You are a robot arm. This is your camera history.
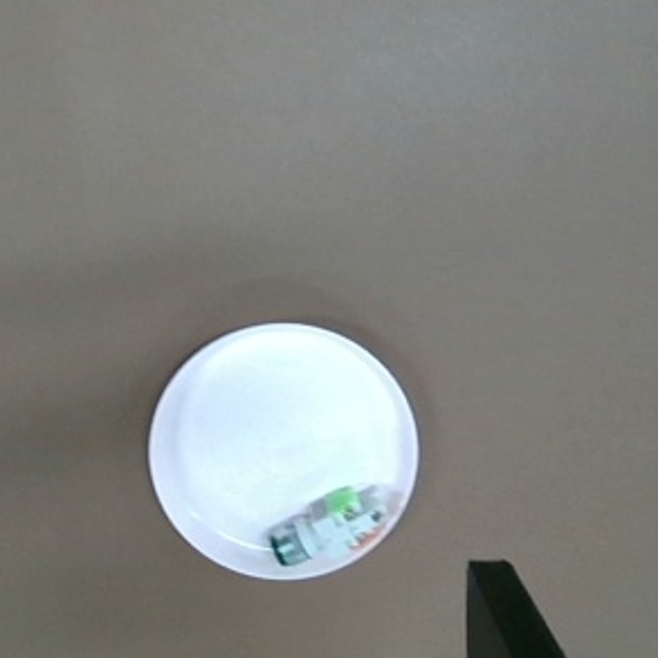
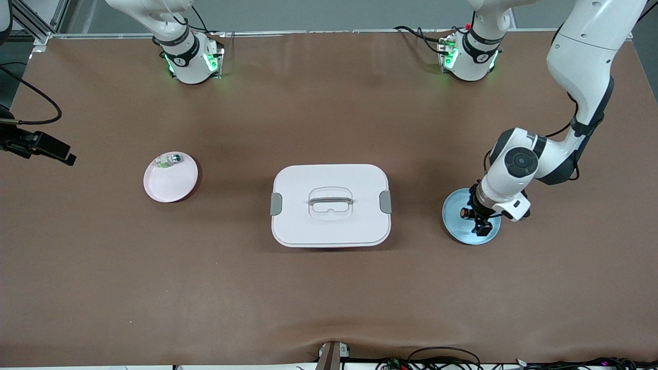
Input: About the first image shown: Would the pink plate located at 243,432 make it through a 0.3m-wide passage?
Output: yep
